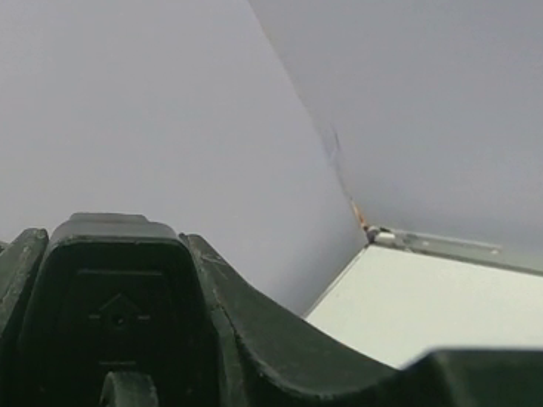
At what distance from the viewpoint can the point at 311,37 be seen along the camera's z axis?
86.5 cm

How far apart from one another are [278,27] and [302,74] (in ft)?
0.253

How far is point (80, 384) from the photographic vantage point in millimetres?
98

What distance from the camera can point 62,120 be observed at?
71.2 centimetres

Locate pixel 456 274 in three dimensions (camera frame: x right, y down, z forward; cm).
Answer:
(21.4, 8.4, 84.2)

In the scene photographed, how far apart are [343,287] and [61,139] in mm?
425

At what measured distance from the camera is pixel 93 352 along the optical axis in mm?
100

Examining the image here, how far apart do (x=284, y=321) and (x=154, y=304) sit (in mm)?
21

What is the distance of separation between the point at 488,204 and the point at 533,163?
97 mm

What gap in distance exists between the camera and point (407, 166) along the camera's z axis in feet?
3.014

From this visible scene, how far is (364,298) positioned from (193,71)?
1.194 feet

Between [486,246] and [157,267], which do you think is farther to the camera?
[486,246]

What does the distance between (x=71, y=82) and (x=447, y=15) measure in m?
0.415

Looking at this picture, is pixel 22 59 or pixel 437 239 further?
pixel 437 239

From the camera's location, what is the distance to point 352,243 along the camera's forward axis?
1007 mm

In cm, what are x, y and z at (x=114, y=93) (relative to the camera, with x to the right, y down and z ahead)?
(-18.8, -13.2, 75.5)

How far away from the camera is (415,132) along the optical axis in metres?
0.866

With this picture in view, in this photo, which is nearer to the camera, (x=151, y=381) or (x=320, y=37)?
(x=151, y=381)

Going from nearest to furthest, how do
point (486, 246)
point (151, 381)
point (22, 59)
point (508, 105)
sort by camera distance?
point (151, 381), point (22, 59), point (508, 105), point (486, 246)

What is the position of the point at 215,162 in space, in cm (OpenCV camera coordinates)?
(-7.7, -5.6, 87.1)

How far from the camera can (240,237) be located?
91.5 centimetres

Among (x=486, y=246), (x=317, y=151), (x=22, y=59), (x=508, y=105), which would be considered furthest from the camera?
(x=317, y=151)

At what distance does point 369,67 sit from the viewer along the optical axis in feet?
2.763
